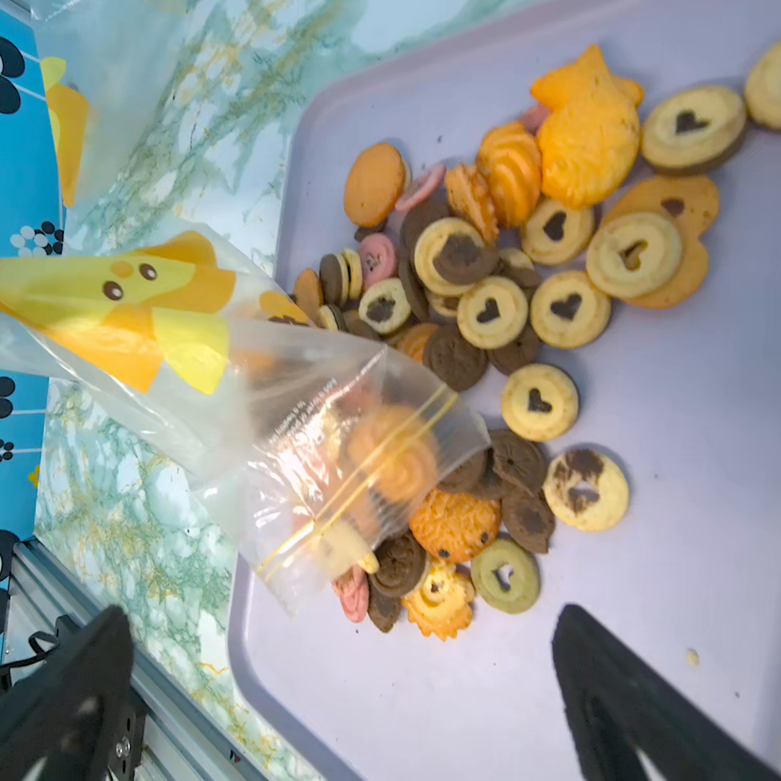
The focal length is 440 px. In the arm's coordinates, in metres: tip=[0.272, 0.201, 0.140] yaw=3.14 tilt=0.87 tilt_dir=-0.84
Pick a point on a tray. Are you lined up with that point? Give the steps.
Tray: at (720, 383)
Where the gripper would land if it went straight down: (506, 541)
Error right in the image ≈ 0.076 m
Error up in the image ≈ 0.059 m
Image right, in the arm's axes = (cos(yaw), sin(yaw)) = (cos(3.14), sin(3.14)) = (-1.000, 0.002)
Image up, in the arm's axes = (-sin(yaw), cos(yaw)) = (-0.002, -1.000)
Move = error right × image right + error up × image up = 0.076 × (-1.000, 0.002) + 0.059 × (-0.002, -1.000) = (-0.076, -0.059) m
Goal = tip + move = (0.272, 0.201) + (-0.076, -0.059) = (0.196, 0.142) m
Length of the move = √((-0.076)² + (-0.059)²) = 0.096 m
Lined up (within 0.02 m)? 0.096 ≥ 0.02, so no
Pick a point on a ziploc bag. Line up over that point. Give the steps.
Ziploc bag: at (312, 432)
Where the gripper would land if it went straight down: (506, 541)
Error right in the image ≈ -0.045 m
Error up in the image ≈ 0.042 m
Image right, in the arm's axes = (cos(yaw), sin(yaw)) = (cos(3.14), sin(3.14)) = (-1.000, 0.002)
Image up, in the arm's axes = (-sin(yaw), cos(yaw)) = (-0.002, -1.000)
Move = error right × image right + error up × image up = -0.045 × (-1.000, 0.002) + 0.042 × (-0.002, -1.000) = (0.045, -0.042) m
Goal = tip + move = (0.272, 0.201) + (0.045, -0.042) = (0.317, 0.159) m
Length of the move = √(0.045² + (-0.042)²) = 0.062 m
Already lined up (within 0.02 m)? 0.062 ≥ 0.02, so no
